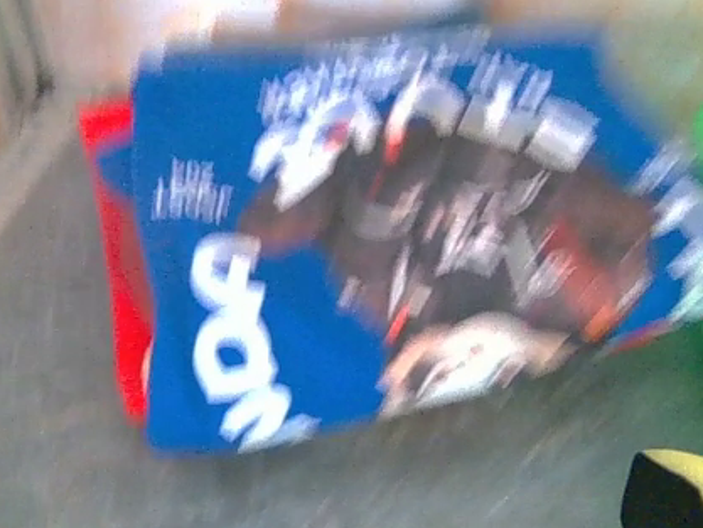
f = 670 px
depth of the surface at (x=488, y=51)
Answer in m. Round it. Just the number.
0.33

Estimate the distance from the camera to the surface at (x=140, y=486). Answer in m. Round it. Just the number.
0.28

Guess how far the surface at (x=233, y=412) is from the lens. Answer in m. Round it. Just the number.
0.24

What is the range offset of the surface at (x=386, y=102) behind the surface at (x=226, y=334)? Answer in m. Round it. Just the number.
0.06

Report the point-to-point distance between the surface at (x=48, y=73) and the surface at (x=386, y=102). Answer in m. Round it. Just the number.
0.34

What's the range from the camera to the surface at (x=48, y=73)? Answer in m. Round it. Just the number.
0.51

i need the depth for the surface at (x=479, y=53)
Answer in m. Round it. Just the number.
0.33

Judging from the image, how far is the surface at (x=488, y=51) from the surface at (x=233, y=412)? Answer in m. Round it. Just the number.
0.21

